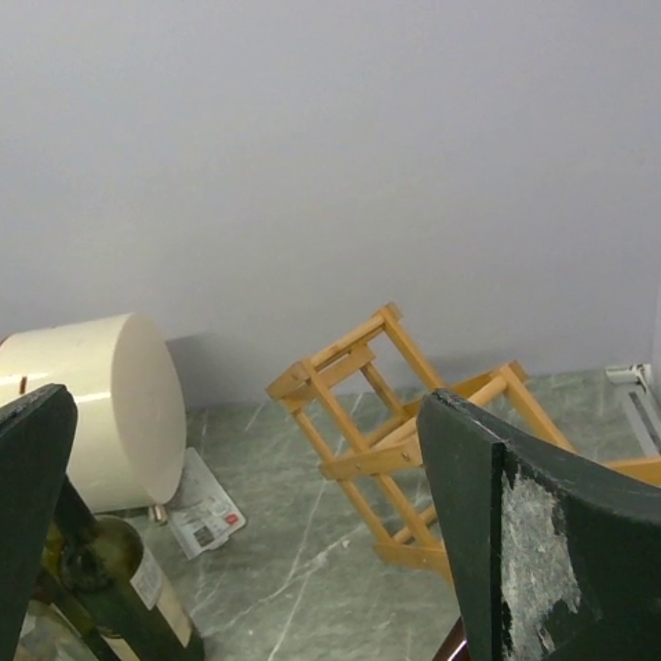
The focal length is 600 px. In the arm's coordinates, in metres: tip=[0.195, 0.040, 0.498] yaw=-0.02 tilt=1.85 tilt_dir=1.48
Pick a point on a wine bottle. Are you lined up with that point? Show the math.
Wine bottle: pixel (113, 577)
Spot straight below the gripper: below the picture
Offset right in the picture ≈ -0.204 m
Offset up in the picture ≈ 0.180 m
Picture right, in the arm's axes = (cos(yaw), sin(yaw)) = (cos(-0.02), sin(-0.02)) = (1.000, -0.020)
Picture up, in the arm's axes = (-sin(yaw), cos(yaw)) = (0.020, 1.000)
Move = offset right * picture right + offset up * picture up = -0.204 * (1.000, -0.020) + 0.180 * (0.020, 1.000) = (-0.200, 0.184) m
Target = tip + move = (0.195, 0.040) + (-0.200, 0.184) = (-0.005, 0.224) m
Length of the move = sqrt((-0.200)^2 + 0.184^2) = 0.272 m
Lined up (within 0.02 m)? 0.272 >= 0.02, so no
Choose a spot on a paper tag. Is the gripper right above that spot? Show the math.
Paper tag: pixel (149, 577)
Spot straight below the gripper: below the picture
Offset right in the picture ≈ -0.186 m
Offset up in the picture ≈ 0.197 m
Picture right, in the arm's axes = (cos(yaw), sin(yaw)) = (cos(-0.02), sin(-0.02)) = (1.000, -0.020)
Picture up, in the arm's axes = (-sin(yaw), cos(yaw)) = (0.020, 1.000)
Move = offset right * picture right + offset up * picture up = -0.186 * (1.000, -0.020) + 0.197 * (0.020, 1.000) = (-0.182, 0.201) m
Target = tip + move = (0.195, 0.040) + (-0.182, 0.201) = (0.013, 0.241) m
Length of the move = sqrt((-0.182)^2 + 0.201^2) = 0.271 m
Lined up (within 0.02 m)? 0.271 >= 0.02, so no
